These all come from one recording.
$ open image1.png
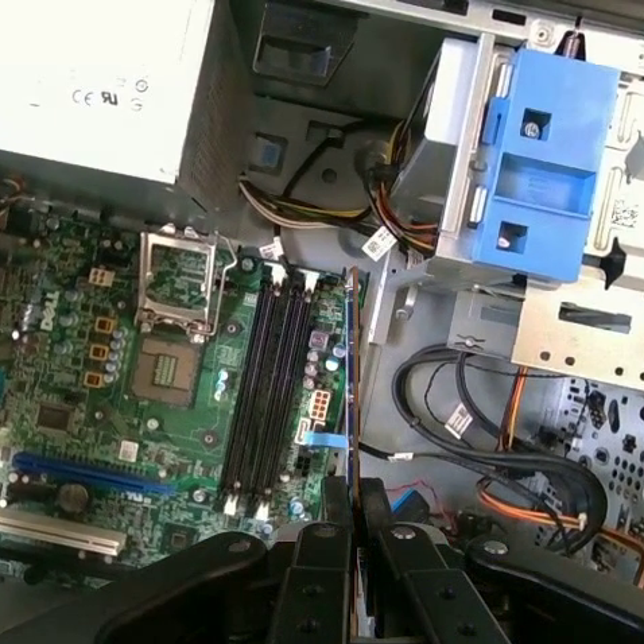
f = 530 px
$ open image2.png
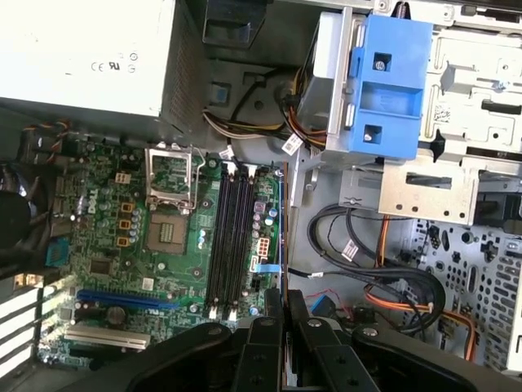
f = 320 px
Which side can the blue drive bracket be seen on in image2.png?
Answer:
Right
